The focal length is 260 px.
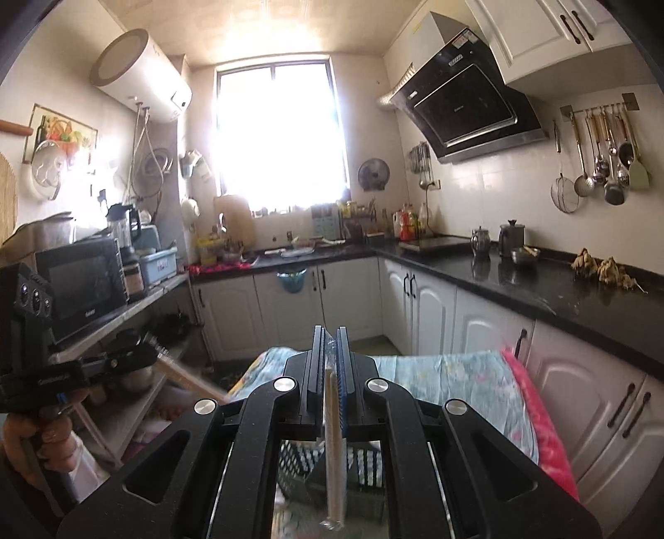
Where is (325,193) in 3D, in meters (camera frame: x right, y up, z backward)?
(-0.040, 0.673, -2.107)

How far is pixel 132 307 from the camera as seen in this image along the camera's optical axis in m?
0.785

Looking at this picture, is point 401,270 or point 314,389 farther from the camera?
point 401,270

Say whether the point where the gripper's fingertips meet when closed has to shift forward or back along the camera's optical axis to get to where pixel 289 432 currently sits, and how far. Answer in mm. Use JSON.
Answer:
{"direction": "back", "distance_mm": 61}

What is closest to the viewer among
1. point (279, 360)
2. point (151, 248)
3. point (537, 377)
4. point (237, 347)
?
point (537, 377)

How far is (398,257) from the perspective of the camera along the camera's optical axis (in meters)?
1.330

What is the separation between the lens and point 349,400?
3.05 inches

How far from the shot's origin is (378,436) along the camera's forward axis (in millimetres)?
67

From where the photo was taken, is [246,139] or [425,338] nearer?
[425,338]

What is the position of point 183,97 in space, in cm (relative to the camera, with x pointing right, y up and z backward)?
(-106.8, 127.8, -130.4)

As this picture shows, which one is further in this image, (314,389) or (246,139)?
(246,139)

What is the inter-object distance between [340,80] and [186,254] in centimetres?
207.5

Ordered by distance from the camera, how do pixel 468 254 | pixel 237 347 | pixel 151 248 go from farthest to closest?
pixel 237 347 > pixel 151 248 > pixel 468 254

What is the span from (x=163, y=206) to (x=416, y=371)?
6.226 feet

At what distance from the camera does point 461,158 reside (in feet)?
4.312

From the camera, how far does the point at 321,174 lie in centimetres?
208.4

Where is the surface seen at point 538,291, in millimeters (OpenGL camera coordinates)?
(616, -56, -563)

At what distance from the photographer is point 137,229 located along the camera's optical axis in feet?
3.053

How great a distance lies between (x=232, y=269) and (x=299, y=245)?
0.584 m

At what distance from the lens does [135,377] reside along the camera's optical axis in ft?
2.417

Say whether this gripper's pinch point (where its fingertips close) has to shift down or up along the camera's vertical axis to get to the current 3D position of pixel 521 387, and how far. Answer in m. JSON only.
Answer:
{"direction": "down", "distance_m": 0.240}

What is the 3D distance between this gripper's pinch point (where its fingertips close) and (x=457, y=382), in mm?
562

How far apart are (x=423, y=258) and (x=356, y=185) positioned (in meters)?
1.153

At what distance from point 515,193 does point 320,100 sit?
1.868m

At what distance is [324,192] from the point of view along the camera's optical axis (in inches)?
82.91

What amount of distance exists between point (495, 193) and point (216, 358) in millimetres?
2062

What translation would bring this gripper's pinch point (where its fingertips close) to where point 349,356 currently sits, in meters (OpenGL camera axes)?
(0.007, 0.003, 0.030)
